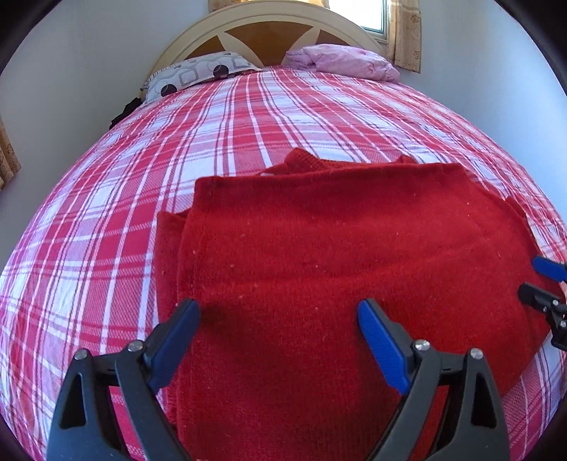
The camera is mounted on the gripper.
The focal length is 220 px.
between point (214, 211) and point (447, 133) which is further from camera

Farther: point (447, 133)

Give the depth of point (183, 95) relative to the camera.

Around 66 cm.

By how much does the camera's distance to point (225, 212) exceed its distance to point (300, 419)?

by 9 cm

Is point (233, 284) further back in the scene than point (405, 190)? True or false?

False.

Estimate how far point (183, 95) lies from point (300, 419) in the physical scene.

I'd say 97 cm.

